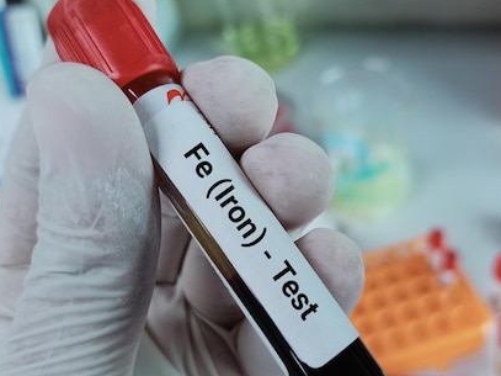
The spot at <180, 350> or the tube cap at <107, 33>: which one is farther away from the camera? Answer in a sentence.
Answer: Of the spot at <180, 350> and the tube cap at <107, 33>, the more distant from the viewpoint is the spot at <180, 350>.
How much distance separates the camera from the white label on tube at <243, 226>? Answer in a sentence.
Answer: The z-distance from the camera to the white label on tube at <243, 226> is 15.5 cm.
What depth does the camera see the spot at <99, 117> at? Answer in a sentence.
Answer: The range from the camera to the spot at <99, 117> is 15.5 cm.
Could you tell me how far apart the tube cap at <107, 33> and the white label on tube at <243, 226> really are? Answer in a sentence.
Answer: The straight-line distance between the tube cap at <107, 33> and the white label on tube at <243, 226> is 3.6 cm.
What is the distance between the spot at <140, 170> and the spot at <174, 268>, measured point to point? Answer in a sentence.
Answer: From the spot at <140, 170> to the spot at <174, 268> it is 5.2 cm.
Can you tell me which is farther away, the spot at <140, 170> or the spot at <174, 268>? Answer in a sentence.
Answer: Of the spot at <140, 170> and the spot at <174, 268>, the camera is farther from the spot at <174, 268>.
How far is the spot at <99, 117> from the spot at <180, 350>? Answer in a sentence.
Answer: As the crow flies, the spot at <99, 117> to the spot at <180, 350> is 5.7 cm.
